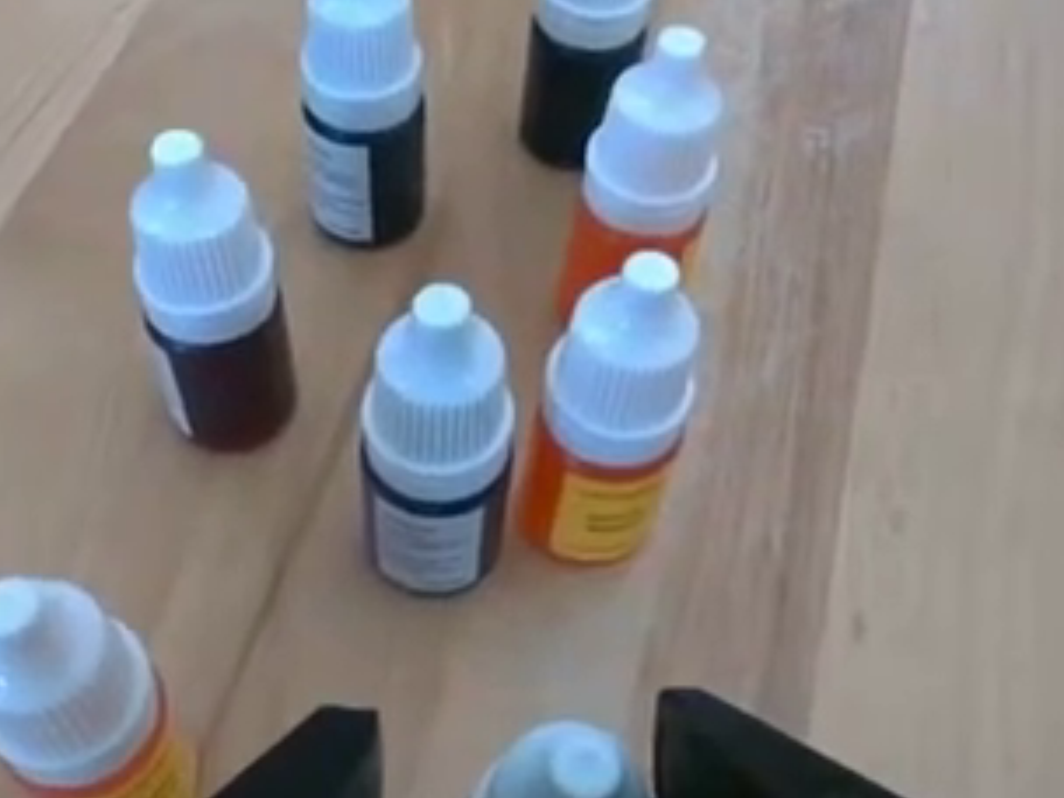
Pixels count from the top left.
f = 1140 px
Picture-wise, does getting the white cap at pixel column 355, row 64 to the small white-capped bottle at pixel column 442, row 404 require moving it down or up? down
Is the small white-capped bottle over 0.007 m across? yep
